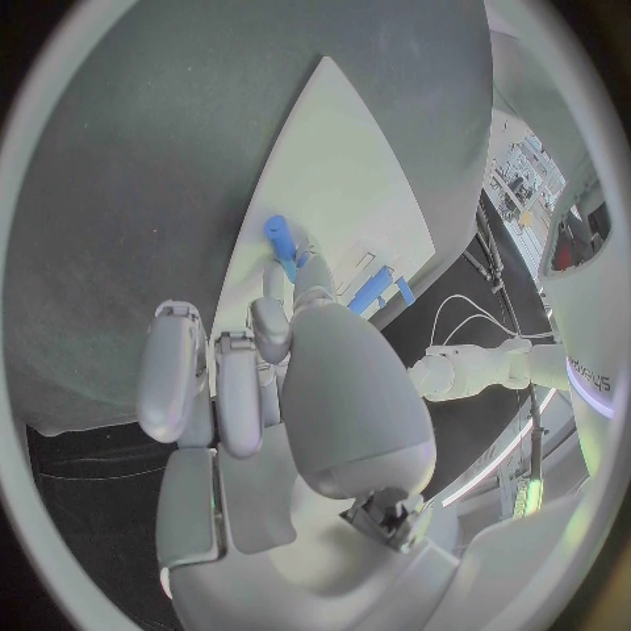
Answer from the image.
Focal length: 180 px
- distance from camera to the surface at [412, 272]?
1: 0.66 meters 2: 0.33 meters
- 2
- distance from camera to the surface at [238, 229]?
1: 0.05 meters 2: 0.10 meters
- 2
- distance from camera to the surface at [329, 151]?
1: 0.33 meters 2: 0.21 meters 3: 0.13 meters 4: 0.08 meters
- 4
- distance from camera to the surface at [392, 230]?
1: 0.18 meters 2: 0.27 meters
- 1
